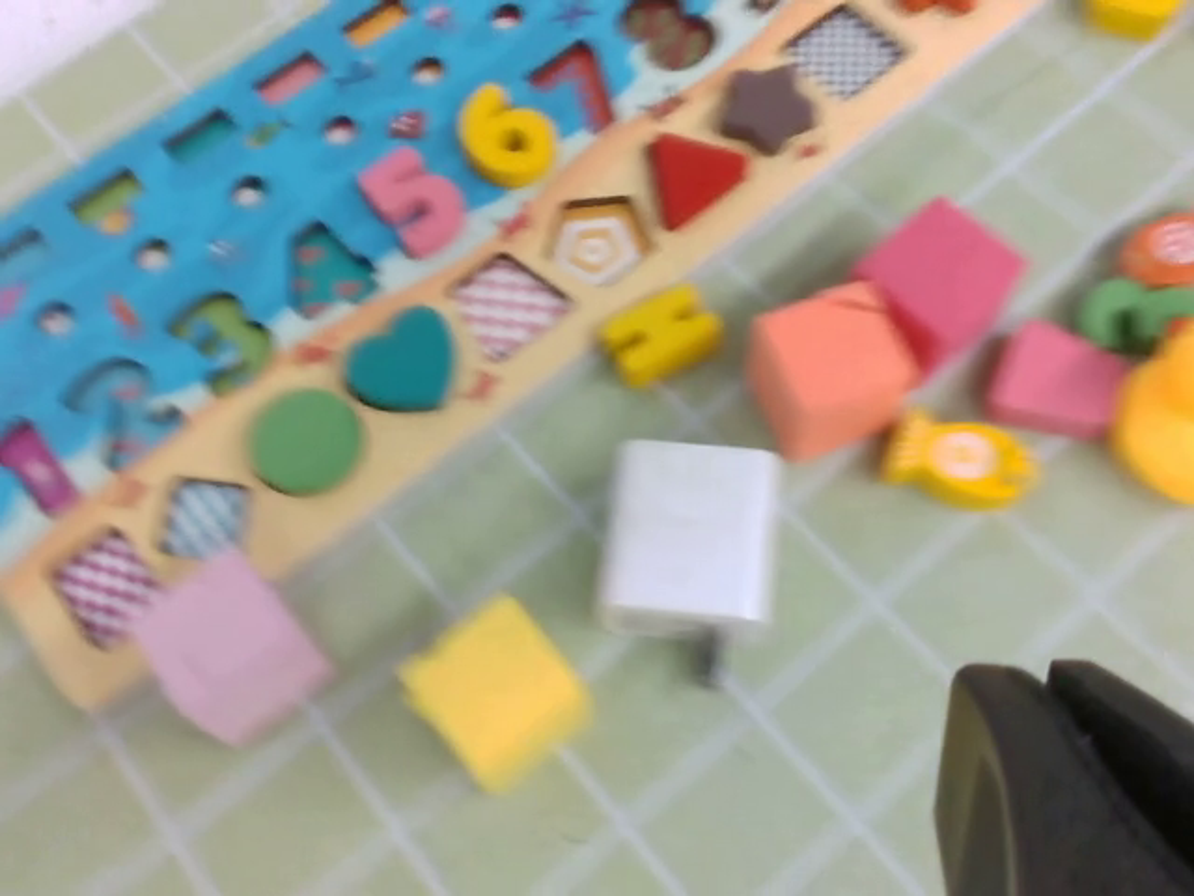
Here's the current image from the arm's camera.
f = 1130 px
1. Judging by the image, how wide do you think the white block at pixel (687, 531) is, in centimeters?
4.7 centimeters
2. What is the depth value of the white block at pixel (687, 531), in centimeters?
32.0 centimeters
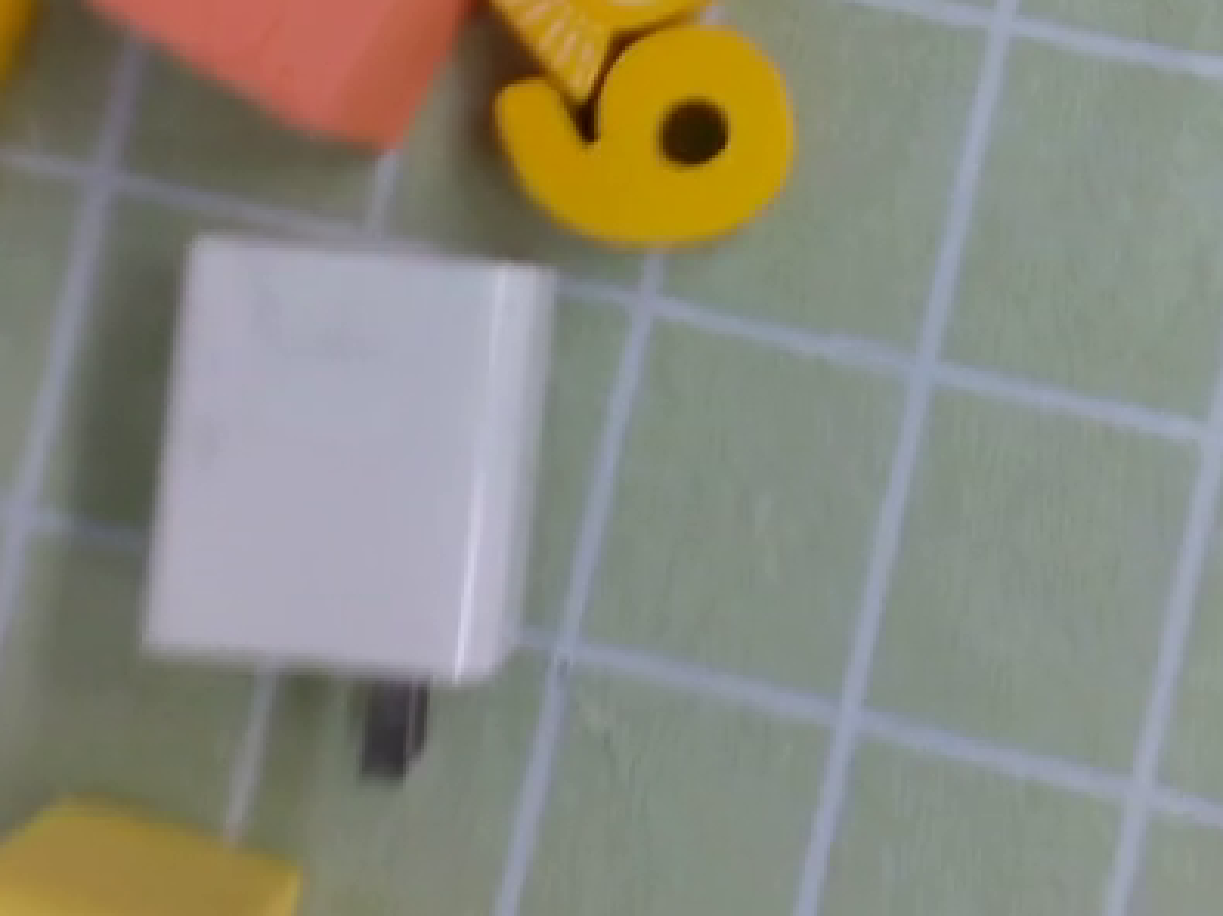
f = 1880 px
3. Judging by the image, how wide do you think the white cube at pixel (348, 450) is, in centimeters?
4.7 centimeters
4. What is the depth value of the green grid table at pixel (1181, 233), in centimeters?
26.0 centimeters
